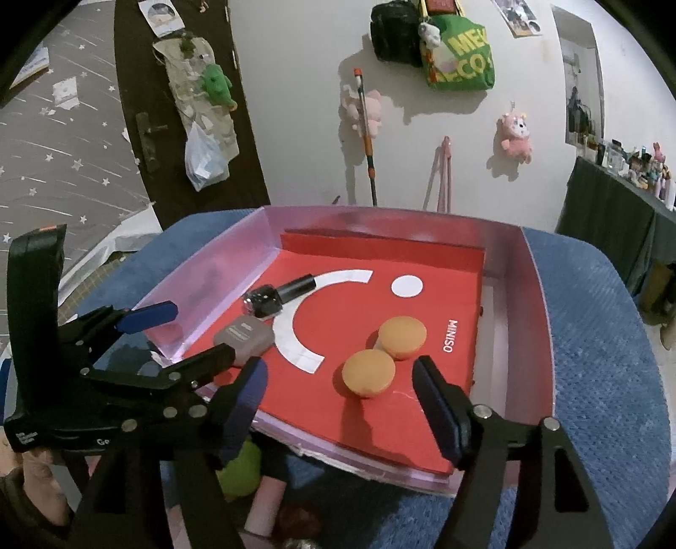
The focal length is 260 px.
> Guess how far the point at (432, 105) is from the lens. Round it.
around 93 centimeters
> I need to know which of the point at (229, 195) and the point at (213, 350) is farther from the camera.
the point at (229, 195)
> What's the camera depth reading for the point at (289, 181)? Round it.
around 144 centimeters
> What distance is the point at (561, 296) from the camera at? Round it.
around 21 centimeters
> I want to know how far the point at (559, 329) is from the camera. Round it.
around 18 centimeters
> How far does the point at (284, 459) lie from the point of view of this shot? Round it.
around 15 centimeters
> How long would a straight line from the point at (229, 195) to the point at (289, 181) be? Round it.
around 41 centimeters
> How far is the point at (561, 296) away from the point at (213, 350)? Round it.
around 34 centimeters
